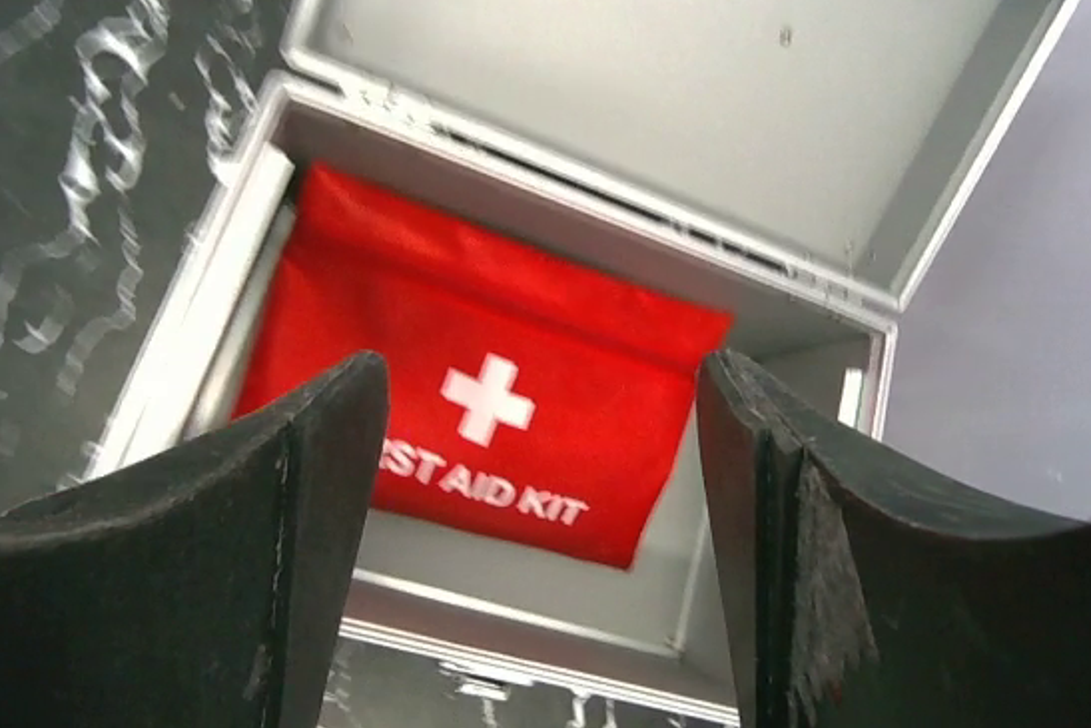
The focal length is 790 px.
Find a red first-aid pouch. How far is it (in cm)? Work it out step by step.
Position in the image: (539, 369)
Opposite edges: (268, 306), (674, 455)
Size in the image = √((674 − 268)² + (455 − 306)²) = 432 px
True size ≈ 18.0 cm
Distance from the camera = focal length × true size ÷ size in the image = 790 × 18.0 ÷ 432 = 32.9 cm
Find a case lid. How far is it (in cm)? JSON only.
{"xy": [766, 18], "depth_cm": 30.6}
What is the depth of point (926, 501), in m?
0.074
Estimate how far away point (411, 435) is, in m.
0.322
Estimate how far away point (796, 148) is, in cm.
32.6
